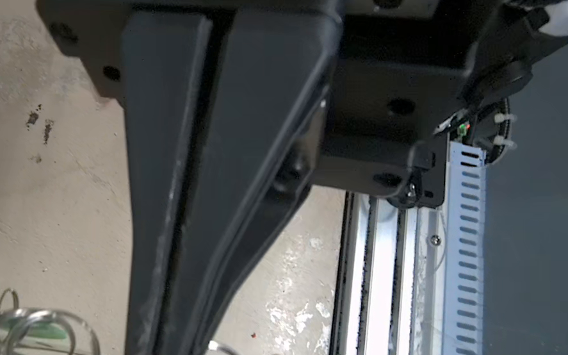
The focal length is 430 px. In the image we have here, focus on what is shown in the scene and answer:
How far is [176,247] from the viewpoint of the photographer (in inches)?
3.52

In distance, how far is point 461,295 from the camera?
1.514 ft

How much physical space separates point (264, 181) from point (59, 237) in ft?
1.042

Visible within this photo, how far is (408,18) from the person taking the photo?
0.379 ft

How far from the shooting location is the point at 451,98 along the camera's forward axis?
0.121 m

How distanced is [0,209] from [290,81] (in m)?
0.345

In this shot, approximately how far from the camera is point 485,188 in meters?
0.514

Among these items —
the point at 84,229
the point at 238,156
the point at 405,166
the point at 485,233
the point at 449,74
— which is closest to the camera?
the point at 238,156

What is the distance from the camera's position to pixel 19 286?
0.315 meters

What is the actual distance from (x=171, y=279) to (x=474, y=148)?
0.487 metres

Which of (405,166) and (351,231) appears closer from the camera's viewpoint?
(405,166)

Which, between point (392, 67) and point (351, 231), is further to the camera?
point (351, 231)

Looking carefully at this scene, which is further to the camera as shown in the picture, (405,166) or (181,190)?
(405,166)

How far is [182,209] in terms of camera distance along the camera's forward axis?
0.092m

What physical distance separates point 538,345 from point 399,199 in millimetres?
178

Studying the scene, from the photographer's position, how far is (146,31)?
9.6 cm

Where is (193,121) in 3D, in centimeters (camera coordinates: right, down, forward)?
(-2.0, -1.1, 9.4)

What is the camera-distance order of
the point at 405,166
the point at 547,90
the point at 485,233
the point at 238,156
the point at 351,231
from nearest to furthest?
the point at 238,156 → the point at 405,166 → the point at 351,231 → the point at 485,233 → the point at 547,90

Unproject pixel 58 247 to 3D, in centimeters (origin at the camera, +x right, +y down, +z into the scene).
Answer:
(-19.5, 5.5, 33.9)

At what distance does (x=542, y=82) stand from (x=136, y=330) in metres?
0.593

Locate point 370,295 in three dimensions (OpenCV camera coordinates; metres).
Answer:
(0.076, 0.105, 0.433)

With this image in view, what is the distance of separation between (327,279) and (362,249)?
0.153ft

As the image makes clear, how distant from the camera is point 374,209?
1.530 feet
